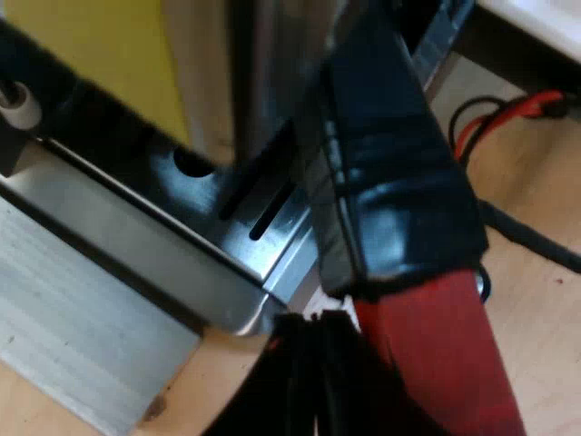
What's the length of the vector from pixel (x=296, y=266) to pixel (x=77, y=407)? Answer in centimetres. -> 10.0
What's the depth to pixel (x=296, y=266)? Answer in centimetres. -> 23.1
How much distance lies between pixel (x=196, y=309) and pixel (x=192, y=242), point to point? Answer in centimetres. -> 2.7
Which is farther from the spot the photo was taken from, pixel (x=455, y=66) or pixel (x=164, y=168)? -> pixel (x=455, y=66)
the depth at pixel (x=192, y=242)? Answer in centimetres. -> 22.6
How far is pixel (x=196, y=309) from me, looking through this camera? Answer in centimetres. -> 22.4
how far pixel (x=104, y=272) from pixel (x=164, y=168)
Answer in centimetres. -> 4.9
